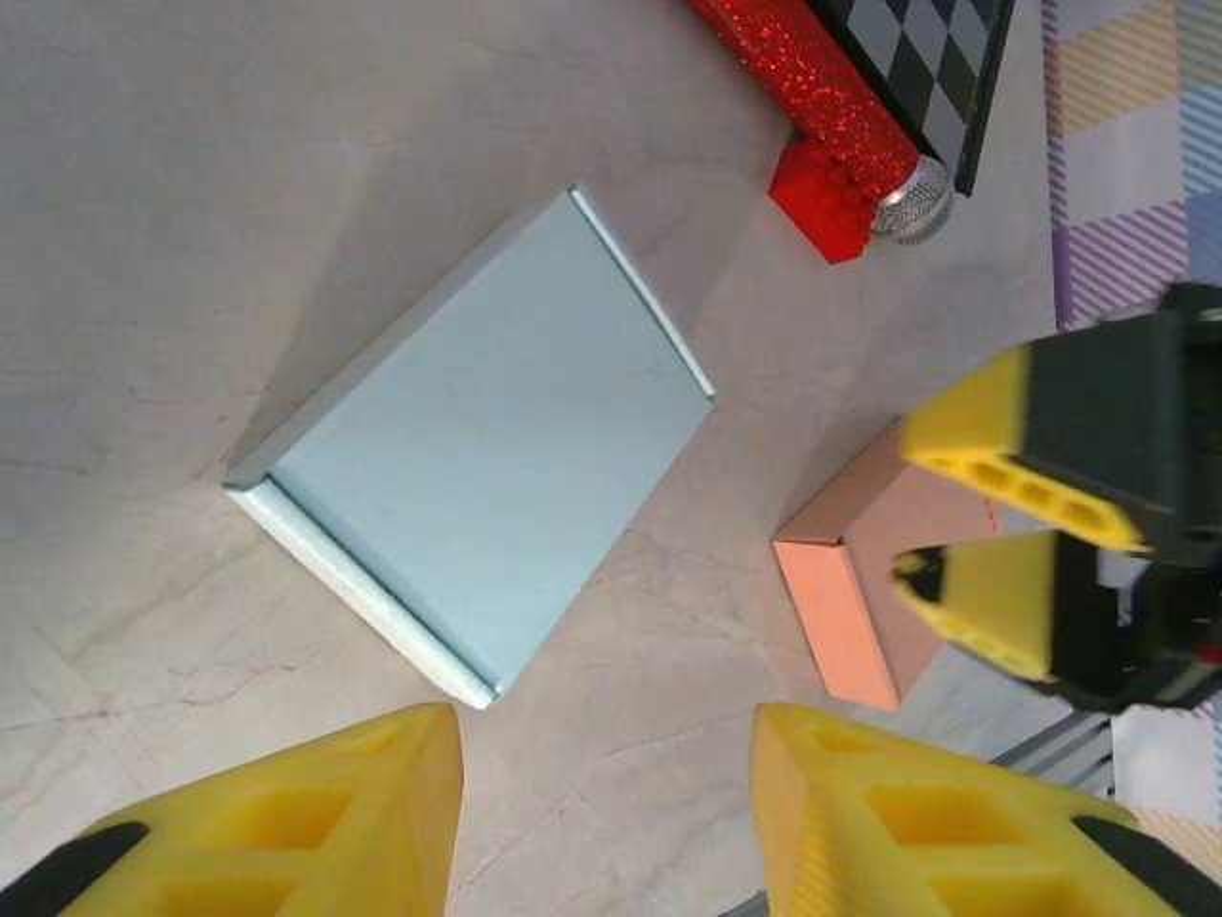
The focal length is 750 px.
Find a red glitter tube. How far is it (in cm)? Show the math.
Location: (783, 42)
Edges: (782, 106), (842, 53)
Span in the image = sqrt((842 - 782)^2 + (106 - 53)^2) = 80 px
Actual span: about 3.8 cm
Distance from the camera = focal length * actual span / span in the image = 750 * 3.8 / 80 = 35.6 cm
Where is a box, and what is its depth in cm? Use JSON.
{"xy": [884, 507], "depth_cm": 38.0}
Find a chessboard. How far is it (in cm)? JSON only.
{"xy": [927, 56], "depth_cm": 42.7}
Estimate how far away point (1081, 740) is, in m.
0.637
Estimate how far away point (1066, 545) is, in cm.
28.3
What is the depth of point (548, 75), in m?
0.311
